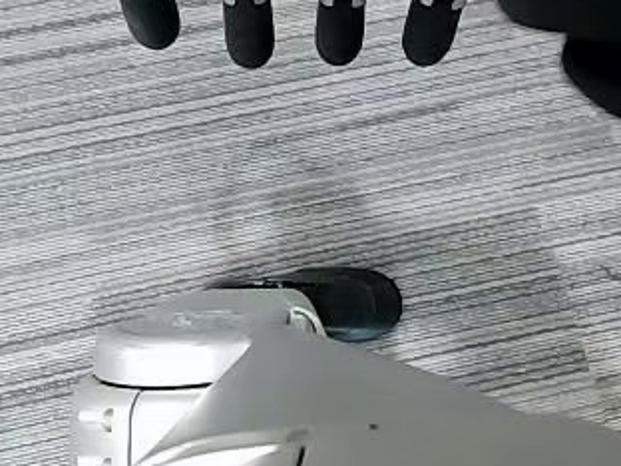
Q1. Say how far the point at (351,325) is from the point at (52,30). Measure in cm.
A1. I get 41.4cm.

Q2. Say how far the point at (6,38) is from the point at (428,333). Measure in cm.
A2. I get 50.2cm.

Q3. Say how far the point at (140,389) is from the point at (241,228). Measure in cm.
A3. I get 29.9cm.

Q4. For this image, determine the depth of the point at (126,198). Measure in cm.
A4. I'd estimate 58.4cm.

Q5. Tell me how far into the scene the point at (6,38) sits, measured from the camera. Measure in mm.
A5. Roughly 603mm from the viewpoint.

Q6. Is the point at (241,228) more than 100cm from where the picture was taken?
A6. nope

